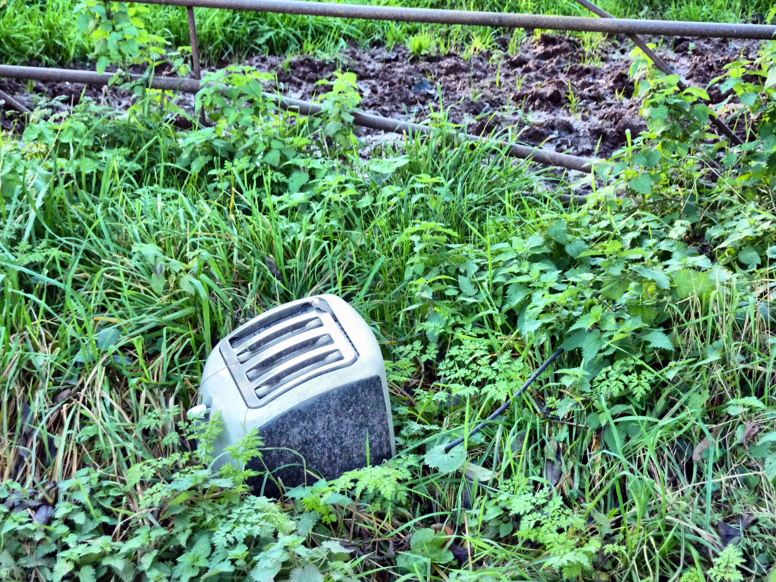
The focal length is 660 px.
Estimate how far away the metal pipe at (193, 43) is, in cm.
312.1
